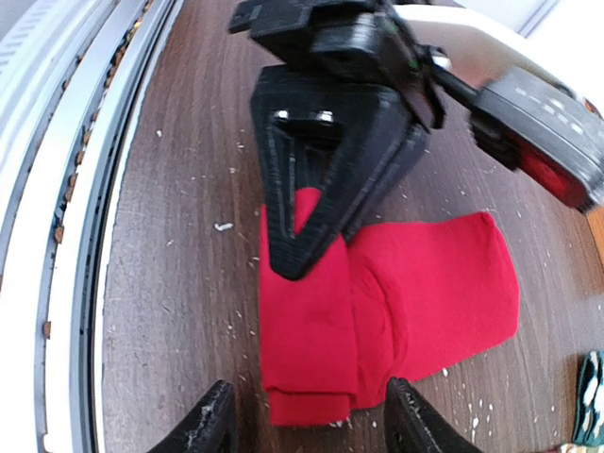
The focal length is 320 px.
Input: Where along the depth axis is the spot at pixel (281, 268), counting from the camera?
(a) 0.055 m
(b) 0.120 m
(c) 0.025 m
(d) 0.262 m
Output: (b)
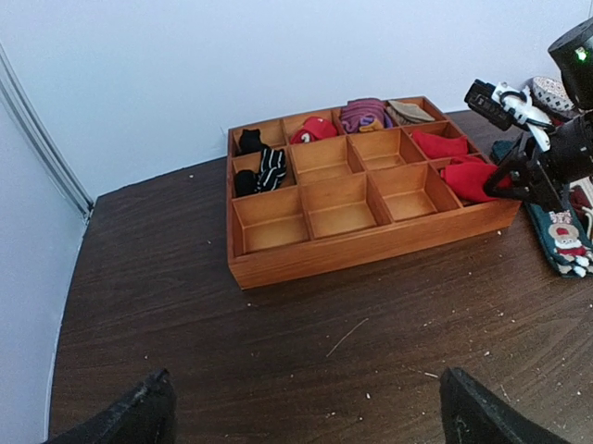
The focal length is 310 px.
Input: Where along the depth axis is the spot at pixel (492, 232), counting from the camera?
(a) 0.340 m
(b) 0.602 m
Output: (a)
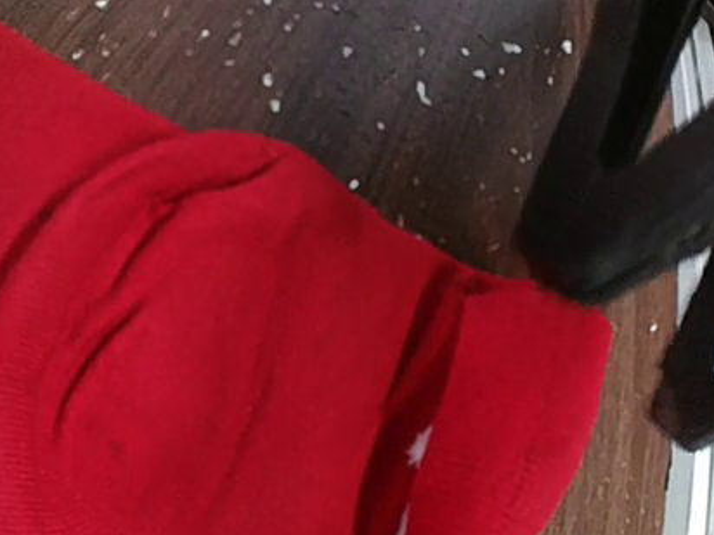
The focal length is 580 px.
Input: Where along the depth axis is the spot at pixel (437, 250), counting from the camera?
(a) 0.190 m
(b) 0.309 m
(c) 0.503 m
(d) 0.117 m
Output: (d)
